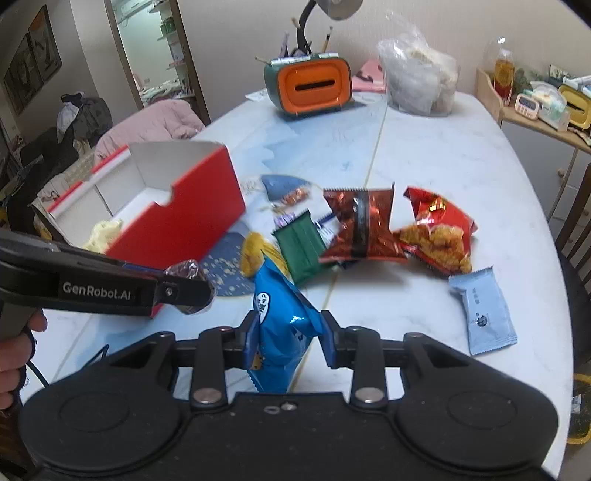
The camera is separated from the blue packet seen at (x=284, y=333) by 13 cm.
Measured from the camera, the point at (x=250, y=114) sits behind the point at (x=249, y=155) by 18 cm.
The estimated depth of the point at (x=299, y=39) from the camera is 72 cm.
